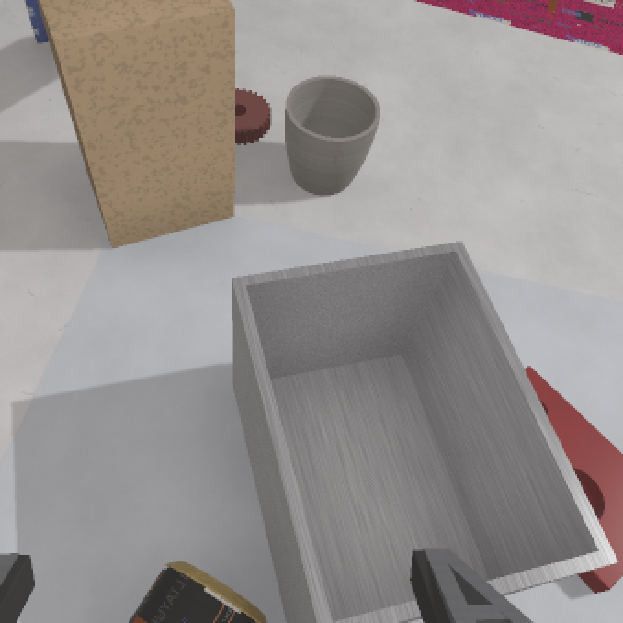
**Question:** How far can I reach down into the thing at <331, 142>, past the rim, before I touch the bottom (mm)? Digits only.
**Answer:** 54

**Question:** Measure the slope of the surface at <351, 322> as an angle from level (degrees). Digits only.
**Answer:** 90

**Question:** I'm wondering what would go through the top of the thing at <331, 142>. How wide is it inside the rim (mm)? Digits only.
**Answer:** 55

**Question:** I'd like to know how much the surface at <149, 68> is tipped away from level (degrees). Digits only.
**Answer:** 90

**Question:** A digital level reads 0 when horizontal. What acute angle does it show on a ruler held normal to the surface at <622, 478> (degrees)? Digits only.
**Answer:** 90

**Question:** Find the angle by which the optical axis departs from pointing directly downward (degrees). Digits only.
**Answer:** 33

